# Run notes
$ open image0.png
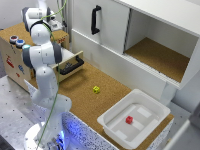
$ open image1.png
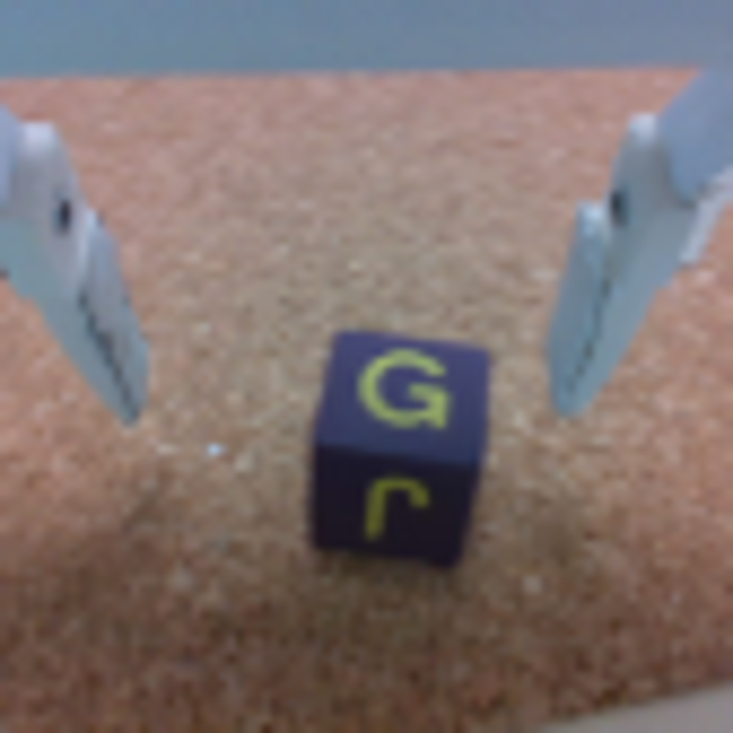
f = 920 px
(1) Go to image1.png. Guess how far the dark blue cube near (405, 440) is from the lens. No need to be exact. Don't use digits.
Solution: eighteen centimetres
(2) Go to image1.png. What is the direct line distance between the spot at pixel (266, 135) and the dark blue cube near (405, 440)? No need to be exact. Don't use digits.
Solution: seventeen centimetres
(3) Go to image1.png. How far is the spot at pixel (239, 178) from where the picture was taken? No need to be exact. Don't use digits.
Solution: thirty centimetres
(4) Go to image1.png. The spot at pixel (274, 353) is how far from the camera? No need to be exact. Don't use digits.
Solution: twenty-four centimetres
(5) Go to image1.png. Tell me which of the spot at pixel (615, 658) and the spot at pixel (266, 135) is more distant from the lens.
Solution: the spot at pixel (266, 135)
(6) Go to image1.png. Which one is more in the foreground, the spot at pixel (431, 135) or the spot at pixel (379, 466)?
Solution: the spot at pixel (379, 466)
